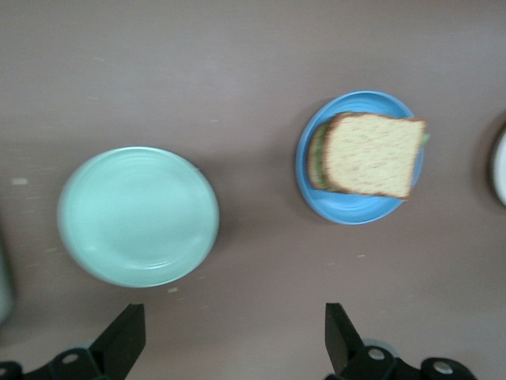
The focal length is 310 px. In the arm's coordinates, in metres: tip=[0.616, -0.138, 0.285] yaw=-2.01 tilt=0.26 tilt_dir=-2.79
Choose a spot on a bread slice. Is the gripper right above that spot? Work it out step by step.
Bread slice: pixel (369, 150)
Where the gripper would land: (211, 186)
Offset right in the picture ≈ 0.217 m
Offset up in the picture ≈ 0.046 m
Picture right, in the arm's axes = (cos(yaw), sin(yaw)) = (cos(-2.01), sin(-2.01)) = (-0.425, -0.905)
Picture up, in the arm's axes = (-sin(yaw), cos(yaw)) = (0.905, -0.425)
Move = offset right × picture right + offset up × picture up = 0.217 × (-0.425, -0.905) + 0.046 × (0.905, -0.425) = (-0.051, -0.216) m
New position = tip + move = (0.616, -0.138) + (-0.051, -0.216) = (0.565, -0.354) m
Length of the move = √((-0.051)² + (-0.216)²) = 0.222 m
Lined up (within 0.02 m)? 0.222 ≥ 0.02, so no
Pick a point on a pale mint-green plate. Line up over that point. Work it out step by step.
Pale mint-green plate: pixel (139, 215)
Where the gripper would land: (211, 186)
Offset right in the picture ≈ -0.102 m
Offset up in the picture ≈ -0.038 m
Picture right, in the arm's axes = (cos(yaw), sin(yaw)) = (cos(-2.01), sin(-2.01)) = (-0.425, -0.905)
Picture up, in the arm's axes = (-sin(yaw), cos(yaw)) = (0.905, -0.425)
Move = offset right × picture right + offset up × picture up = -0.102 × (-0.425, -0.905) + (-0.038) × (0.905, -0.425) = (0.009, 0.108) m
New position = tip + move = (0.616, -0.138) + (0.009, 0.108) = (0.625, -0.030) m
Length of the move = √(0.009² + 0.108²) = 0.108 m
Lined up before moving (within 0.02 m)? 0.108 ≥ 0.02, so no
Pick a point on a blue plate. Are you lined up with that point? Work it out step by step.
Blue plate: pixel (346, 209)
Where the gripper would land: (211, 186)
Offset right in the picture ≈ 0.211 m
Offset up in the picture ≈ -0.053 m
Picture right, in the arm's axes = (cos(yaw), sin(yaw)) = (cos(-2.01), sin(-2.01)) = (-0.425, -0.905)
Picture up, in the arm's axes = (-sin(yaw), cos(yaw)) = (0.905, -0.425)
Move = offset right × picture right + offset up × picture up = 0.211 × (-0.425, -0.905) + (-0.053) × (0.905, -0.425) = (-0.138, -0.168) m
New position = tip + move = (0.616, -0.138) + (-0.138, -0.168) = (0.478, -0.306) m
Length of the move = √((-0.138)² + (-0.168)²) = 0.217 m
Lined up (within 0.02 m)? 0.217 ≥ 0.02, so no
